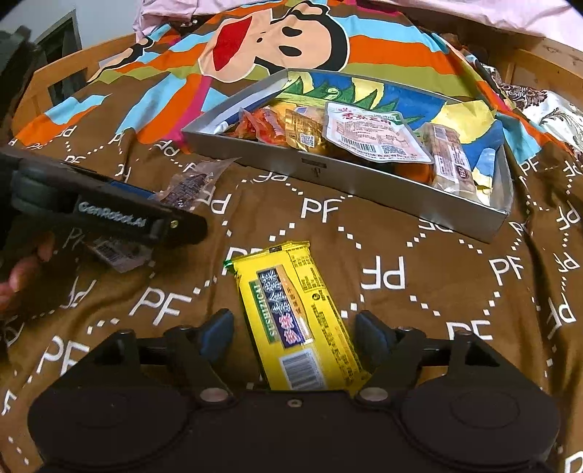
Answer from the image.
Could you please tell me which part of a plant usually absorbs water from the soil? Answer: The roots.
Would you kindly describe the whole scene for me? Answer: A surface is covered with a brown patterned cloth that has a colorful cartoon design toward the back. A shallow container holding several packaged items sits on it, and a yellow packet lies closer to the camera between dark gripper parts. Another black device, held by a hand, reaches in from the left near a clear plastic wrapper.
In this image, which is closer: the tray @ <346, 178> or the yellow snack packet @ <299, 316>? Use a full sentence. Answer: Weighing the tray @ <346, 178> against the yellow snack packet @ <299, 316> for camera distance, the nearer is the yellow snack packet.
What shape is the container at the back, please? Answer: It is rectangular, with low sides.
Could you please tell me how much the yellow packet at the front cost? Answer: I'm sorry, but I can't tell what the packet cost from the photo.
